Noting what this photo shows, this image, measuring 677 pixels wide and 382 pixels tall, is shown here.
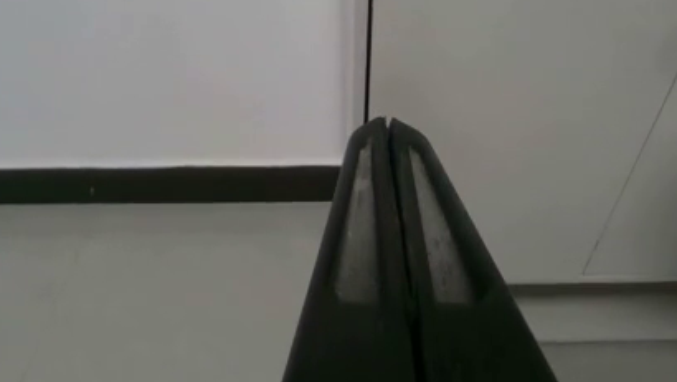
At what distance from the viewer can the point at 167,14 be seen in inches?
26.65

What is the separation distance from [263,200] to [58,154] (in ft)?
1.028

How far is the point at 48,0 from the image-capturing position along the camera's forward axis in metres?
0.660

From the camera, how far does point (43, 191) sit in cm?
83.9

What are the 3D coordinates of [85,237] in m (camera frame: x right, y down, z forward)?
(-0.380, 0.068, 0.817)

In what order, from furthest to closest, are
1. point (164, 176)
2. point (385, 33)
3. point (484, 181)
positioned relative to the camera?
point (164, 176)
point (484, 181)
point (385, 33)

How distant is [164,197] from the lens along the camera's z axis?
2.811ft

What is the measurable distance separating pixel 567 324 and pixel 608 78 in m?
0.402

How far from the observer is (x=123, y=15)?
67.7 cm

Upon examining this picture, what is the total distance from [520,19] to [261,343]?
1.659 feet

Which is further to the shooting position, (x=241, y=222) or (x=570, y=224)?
(x=241, y=222)

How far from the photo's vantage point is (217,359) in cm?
69.4

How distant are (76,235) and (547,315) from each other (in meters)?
0.688

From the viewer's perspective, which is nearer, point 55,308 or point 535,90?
point 535,90

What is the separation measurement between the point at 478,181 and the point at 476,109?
86 millimetres

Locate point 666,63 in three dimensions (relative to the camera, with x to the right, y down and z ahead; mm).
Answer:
(277, -108, 446)

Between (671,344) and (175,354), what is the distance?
0.650 meters

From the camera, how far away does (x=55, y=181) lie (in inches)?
32.57

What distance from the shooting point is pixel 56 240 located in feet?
2.664

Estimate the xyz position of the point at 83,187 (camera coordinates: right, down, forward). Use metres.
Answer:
(-0.395, -0.006, 0.838)

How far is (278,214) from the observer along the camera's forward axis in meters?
0.852

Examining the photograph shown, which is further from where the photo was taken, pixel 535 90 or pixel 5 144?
pixel 5 144

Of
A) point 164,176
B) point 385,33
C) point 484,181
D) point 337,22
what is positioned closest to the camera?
point 385,33
